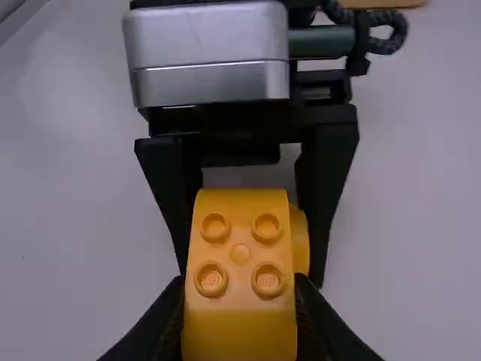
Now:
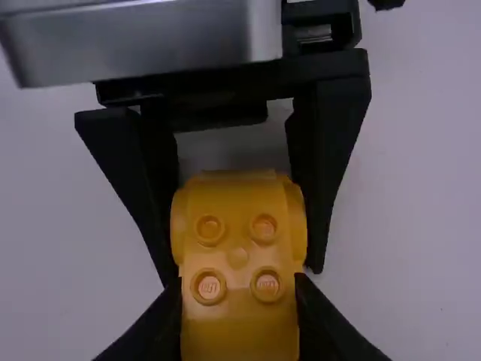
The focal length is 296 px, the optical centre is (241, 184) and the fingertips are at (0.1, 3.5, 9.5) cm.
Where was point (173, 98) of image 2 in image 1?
[207, 134]
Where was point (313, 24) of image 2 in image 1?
[316, 86]
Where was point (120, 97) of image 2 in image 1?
[166, 133]
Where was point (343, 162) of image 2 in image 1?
[337, 188]
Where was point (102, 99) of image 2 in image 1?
[153, 134]
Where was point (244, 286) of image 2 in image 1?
[245, 279]
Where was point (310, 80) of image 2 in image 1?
[313, 124]
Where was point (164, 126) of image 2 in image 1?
[196, 158]
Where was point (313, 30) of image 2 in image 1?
[315, 90]
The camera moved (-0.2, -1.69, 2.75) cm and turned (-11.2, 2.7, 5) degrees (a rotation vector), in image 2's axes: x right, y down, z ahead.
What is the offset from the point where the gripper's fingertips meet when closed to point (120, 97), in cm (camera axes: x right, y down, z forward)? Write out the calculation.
Same point in image 1: (166, 133)
Lens distortion: small
Without the rotation = (166, 133) rotated by (11.2, -2.7, -5) degrees = (139, 77)
Shift in y = 77 - 97 = -20 px
Pixels from centre = 77 - 184 = -107 px
Depth = (focal length * move down - pixels from centre * move ahead) / shift = (296 * (-1.69) - (-107) * 2.75) / (-20) = (-500.24 - (-294.25)) / (-20) = -205.99 / (-20) = 10.3 cm
Right of the camera = (x - centre x) * depth / focal length = (120 - 241) * 10.3 / 296 = -4.2 cm
Down from the camera = (y - centre y) * depth / focal length = (97 - 184) * 10.3 / 296 = -3.0 cm
Offset = (right, down, depth) - fingertips = (-4.2, -3.0, 10.3) - (0.1, 3.5, 9.5) = (-4.3, -6.5, 0.8) cm
If I closed now, would that point be between the fingertips? no
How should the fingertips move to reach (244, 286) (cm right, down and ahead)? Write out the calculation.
Same point in image 1: (245, 279)
Lens distortion: small
Without the rotation = (245, 279) rotated by (11.2, -2.7, -5) degrees = (237, 218)
Shift in y = 218 - 286 = -68 px
Pixels from centre = 218 - 184 = 34 px
Depth = (focal length * move down - pixels from centre * move ahead) / shift = (296 * (-1.69) - 34 * 2.75) / (-68) = (-500.24 - 93.5) / (-68) = -593.74 / (-68) = 8.7 cm
Right of the camera = (x - centre x) * depth / focal length = (244 - 241) * 8.7 / 296 = 0.1 cm
Down from the camera = (y - centre y) * depth / focal length = (286 - 184) * 8.7 / 296 = 3.0 cm
Offset = (right, down, depth) - fingertips = (0.1, 3.0, 8.7) - (0.1, 3.5, 9.5) = (0.0, -0.5, -0.8) cm
If I closed now, would that point be between the fingertips? yes
